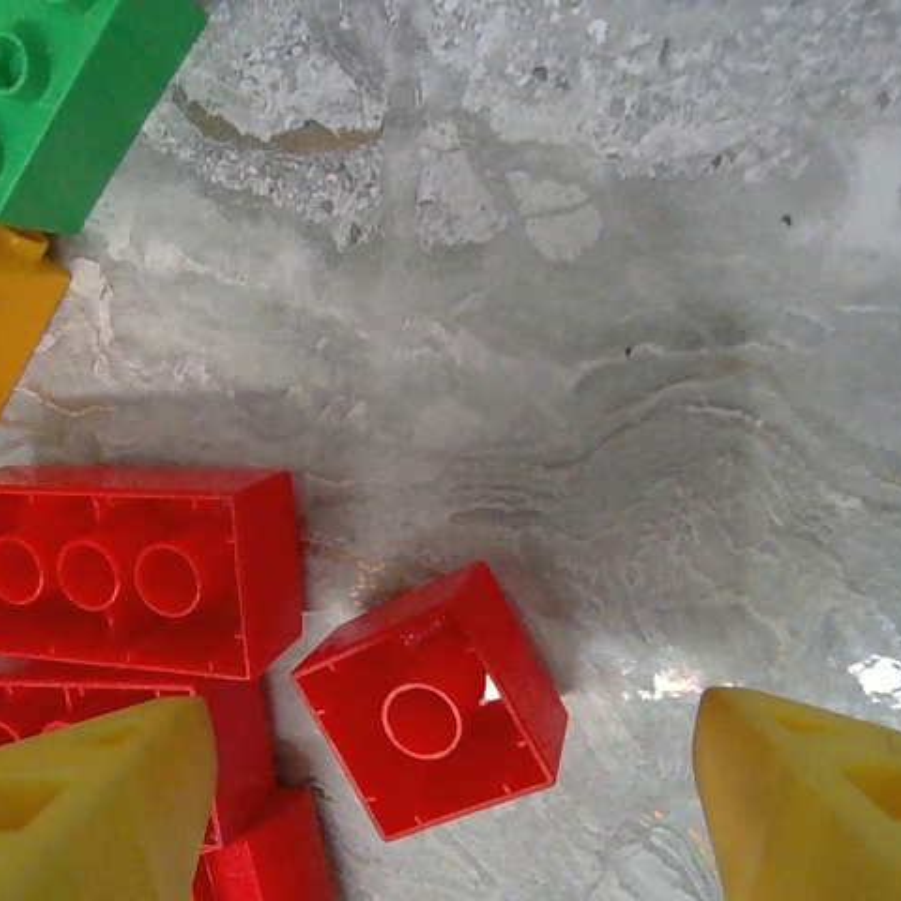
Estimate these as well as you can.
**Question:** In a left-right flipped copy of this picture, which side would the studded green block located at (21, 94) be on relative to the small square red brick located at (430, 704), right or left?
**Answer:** Right

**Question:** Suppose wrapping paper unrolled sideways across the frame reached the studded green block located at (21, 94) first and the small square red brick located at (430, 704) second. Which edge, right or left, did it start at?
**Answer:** Left

